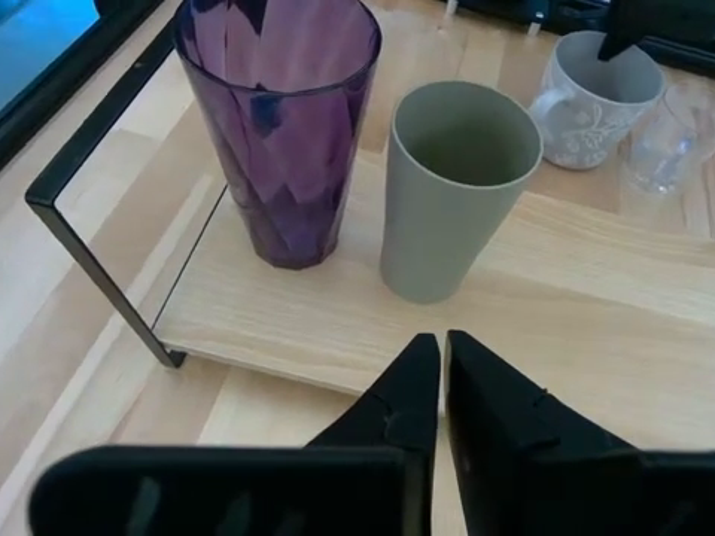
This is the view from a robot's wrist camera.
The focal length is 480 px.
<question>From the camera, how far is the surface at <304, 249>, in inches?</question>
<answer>12.2 inches.</answer>
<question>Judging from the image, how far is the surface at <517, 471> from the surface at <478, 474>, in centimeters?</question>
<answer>2.0 centimeters.</answer>
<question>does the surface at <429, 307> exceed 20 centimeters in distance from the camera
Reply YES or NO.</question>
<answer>YES.</answer>
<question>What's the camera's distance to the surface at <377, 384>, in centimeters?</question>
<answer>7.8 centimeters.</answer>
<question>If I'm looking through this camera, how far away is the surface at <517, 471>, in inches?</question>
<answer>2.4 inches.</answer>
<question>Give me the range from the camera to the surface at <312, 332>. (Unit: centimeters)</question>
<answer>30.9 centimeters.</answer>
